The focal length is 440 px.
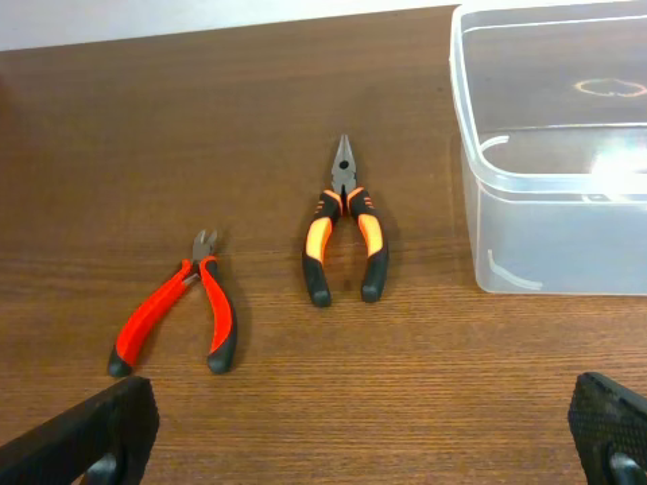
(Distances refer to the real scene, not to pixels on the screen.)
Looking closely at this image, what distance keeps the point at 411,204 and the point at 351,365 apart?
5.10 inches

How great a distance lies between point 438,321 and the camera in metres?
0.24

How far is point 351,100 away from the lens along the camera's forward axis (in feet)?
1.37

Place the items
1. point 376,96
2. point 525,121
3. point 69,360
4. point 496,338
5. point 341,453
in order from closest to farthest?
point 341,453 → point 496,338 → point 69,360 → point 525,121 → point 376,96

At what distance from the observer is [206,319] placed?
276 mm

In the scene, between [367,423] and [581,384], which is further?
[367,423]

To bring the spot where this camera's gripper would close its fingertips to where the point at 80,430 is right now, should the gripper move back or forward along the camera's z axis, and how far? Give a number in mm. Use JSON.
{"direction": "back", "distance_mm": 20}

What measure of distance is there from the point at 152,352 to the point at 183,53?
41.7 cm

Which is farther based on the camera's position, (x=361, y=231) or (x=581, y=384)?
(x=361, y=231)

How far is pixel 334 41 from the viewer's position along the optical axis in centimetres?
51.1

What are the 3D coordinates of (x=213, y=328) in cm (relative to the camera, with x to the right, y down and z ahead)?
(-6.5, 5.1, 27.0)

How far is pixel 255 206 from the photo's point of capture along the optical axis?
338 mm

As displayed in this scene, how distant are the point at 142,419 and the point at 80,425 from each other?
0.066 feet

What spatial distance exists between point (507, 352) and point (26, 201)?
0.40 m

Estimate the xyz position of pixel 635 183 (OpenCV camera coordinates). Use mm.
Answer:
(126, -24, 165)

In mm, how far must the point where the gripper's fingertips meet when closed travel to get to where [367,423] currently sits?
133

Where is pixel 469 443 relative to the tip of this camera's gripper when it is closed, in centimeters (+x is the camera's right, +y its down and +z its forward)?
(6.0, 6.1, 10.4)

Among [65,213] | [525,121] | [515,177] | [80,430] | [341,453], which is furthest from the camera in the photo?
[65,213]

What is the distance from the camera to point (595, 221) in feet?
0.60

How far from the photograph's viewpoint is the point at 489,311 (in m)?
0.24

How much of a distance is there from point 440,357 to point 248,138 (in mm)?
266

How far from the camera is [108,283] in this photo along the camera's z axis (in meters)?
0.31

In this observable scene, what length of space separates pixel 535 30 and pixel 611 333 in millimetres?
204

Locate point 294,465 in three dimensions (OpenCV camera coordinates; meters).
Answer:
(-0.013, 0.106, 0.209)

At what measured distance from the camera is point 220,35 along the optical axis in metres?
0.57

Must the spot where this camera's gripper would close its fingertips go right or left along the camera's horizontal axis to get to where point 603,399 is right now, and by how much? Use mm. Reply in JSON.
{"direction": "right", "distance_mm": 45}

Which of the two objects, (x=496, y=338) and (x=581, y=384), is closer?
(x=581, y=384)
